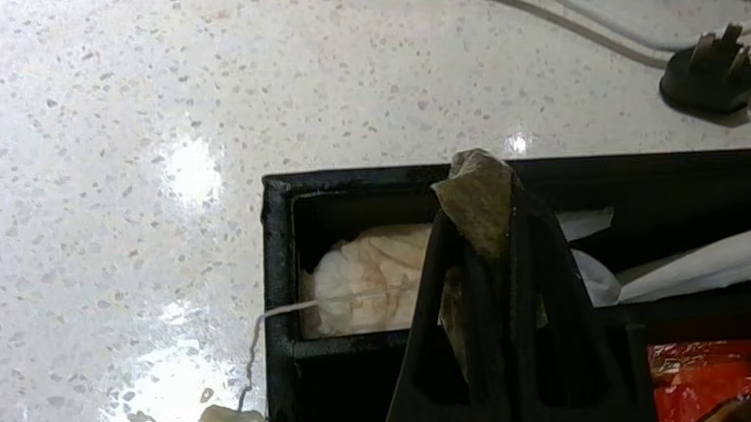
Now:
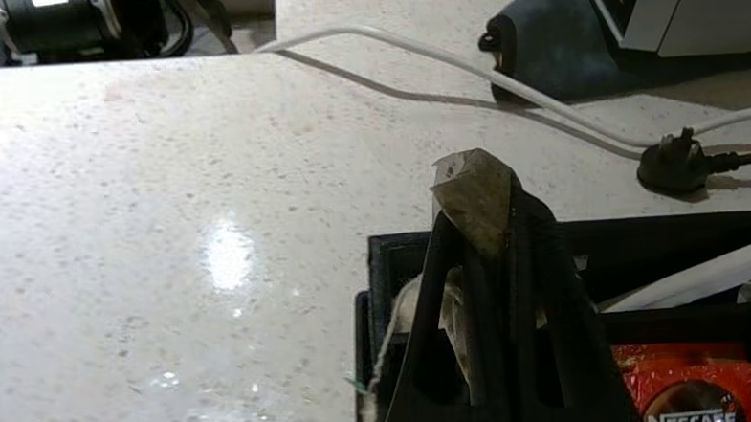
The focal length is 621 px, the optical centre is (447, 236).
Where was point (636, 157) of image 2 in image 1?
[660, 65]
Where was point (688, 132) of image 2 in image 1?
[734, 31]
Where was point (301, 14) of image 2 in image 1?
out of view
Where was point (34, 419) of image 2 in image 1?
out of view
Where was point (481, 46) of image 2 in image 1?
out of view
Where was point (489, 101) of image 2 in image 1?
out of view
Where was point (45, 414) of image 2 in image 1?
out of view
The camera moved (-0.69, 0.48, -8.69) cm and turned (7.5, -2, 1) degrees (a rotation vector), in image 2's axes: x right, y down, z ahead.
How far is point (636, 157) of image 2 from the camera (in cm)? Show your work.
In image 1: (660, 65)
Lens distortion: small
With the camera's turn undone = (660, 65) rotated by (-7.5, 2, -1) degrees = (676, 145)
Disparity in x = 676 - 636 = 40 px
Pixels from centre = 676 - 447 = 229 px
Depth = (focal length * move right - pixels from centre * move ahead) / disparity = (621 * (-0.69) - 229 * (-8.69)) / 40 = (-428.49 - (-1990.01)) / 40 = 1561.52 / 40 = 39.0 cm
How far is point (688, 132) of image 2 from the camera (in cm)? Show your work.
In image 1: (734, 31)
Lens distortion: small
With the camera's turn undone = (734, 31) rotated by (-7.5, 2, -1) degrees = (747, 110)
Disparity in x = 747 - 688 = 59 px
Pixels from centre = 747 - 447 = 300 px
Depth = (focal length * move right - pixels from centre * move ahead) / disparity = (621 * (-0.69) - 300 * (-8.69)) / 59 = (-428.49 - (-2607)) / 59 = 2178.51 / 59 = 36.9 cm
